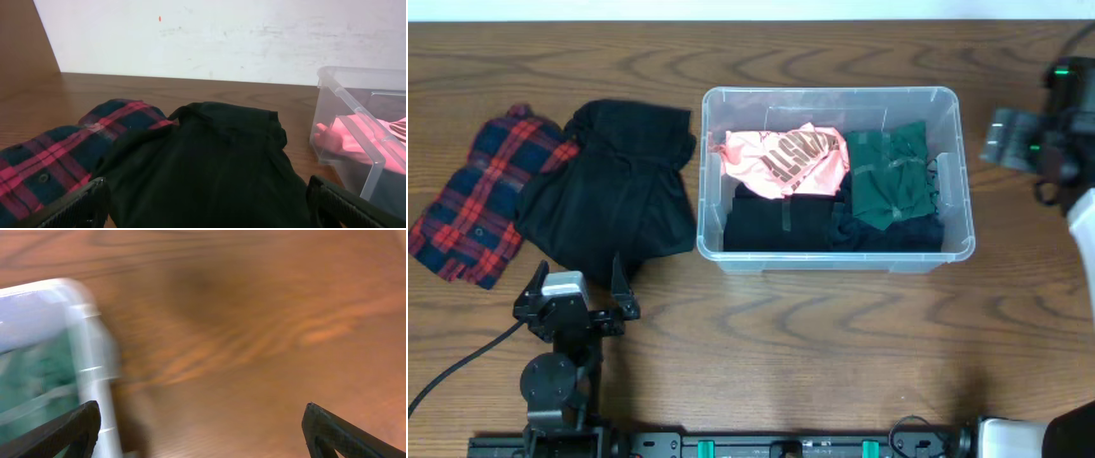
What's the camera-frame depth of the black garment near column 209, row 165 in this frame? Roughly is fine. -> 266 mm.
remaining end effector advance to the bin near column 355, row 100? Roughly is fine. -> 151 mm.
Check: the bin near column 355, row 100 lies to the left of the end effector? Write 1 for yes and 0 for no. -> 0
